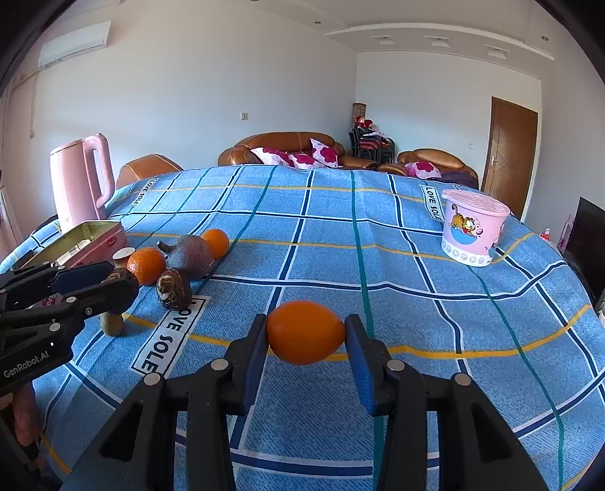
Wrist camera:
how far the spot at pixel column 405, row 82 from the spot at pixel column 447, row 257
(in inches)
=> It comes to 172.7in.
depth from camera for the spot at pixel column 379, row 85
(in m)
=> Close to 3.234m.
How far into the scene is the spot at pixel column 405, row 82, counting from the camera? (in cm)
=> I'd estimate 291.4cm.
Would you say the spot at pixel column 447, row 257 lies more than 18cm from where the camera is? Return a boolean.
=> true
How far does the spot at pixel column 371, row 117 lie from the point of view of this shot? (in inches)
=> It's roughly 143.5in from the lens.
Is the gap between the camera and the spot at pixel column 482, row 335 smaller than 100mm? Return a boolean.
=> false
